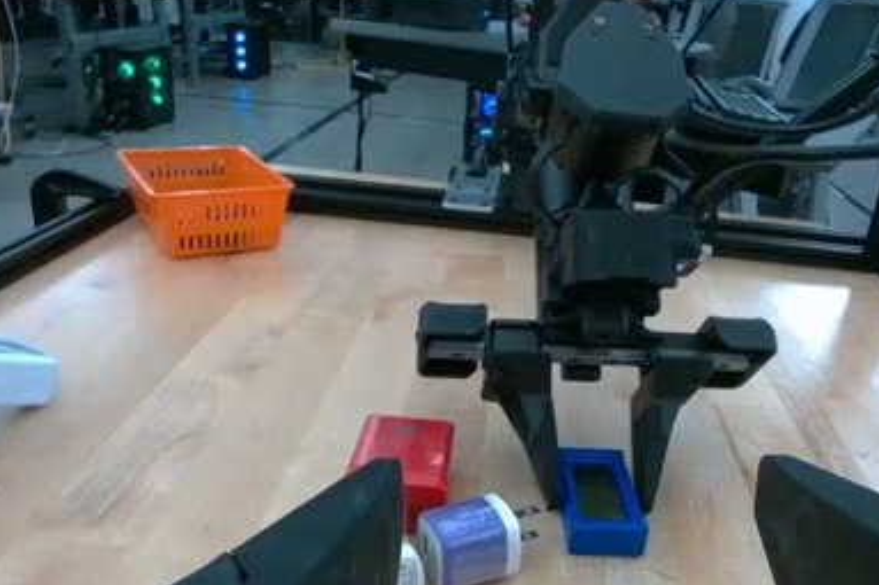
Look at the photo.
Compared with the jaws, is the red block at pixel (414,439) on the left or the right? From what I can see, left.
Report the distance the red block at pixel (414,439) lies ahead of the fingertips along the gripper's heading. 0.224 metres from the fingertips.
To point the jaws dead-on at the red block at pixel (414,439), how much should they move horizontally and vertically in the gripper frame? Shift 0.056 metres to the left and 0.106 metres down.
